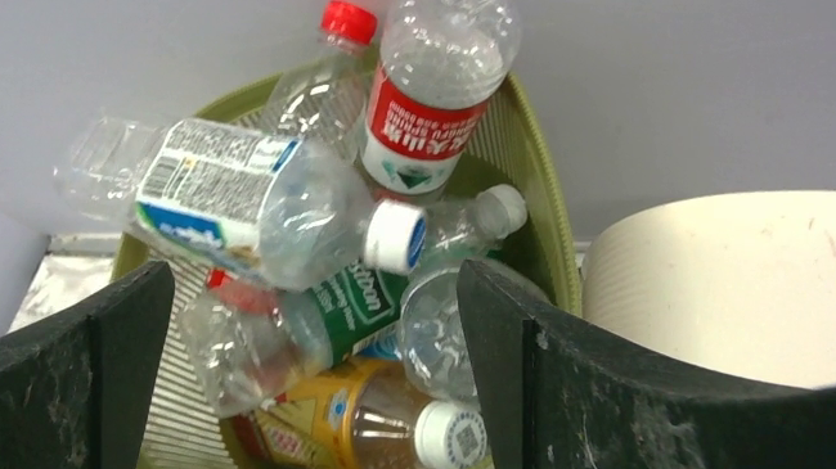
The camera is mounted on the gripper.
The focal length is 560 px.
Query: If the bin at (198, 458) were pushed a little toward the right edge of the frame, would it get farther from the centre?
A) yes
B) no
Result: B
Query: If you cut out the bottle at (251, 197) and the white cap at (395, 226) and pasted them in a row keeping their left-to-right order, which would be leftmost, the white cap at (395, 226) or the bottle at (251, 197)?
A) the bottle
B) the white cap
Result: A
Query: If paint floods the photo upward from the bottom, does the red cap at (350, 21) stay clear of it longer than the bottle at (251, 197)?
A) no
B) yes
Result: B
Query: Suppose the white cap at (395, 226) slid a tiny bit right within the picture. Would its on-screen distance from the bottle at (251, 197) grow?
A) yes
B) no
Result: A
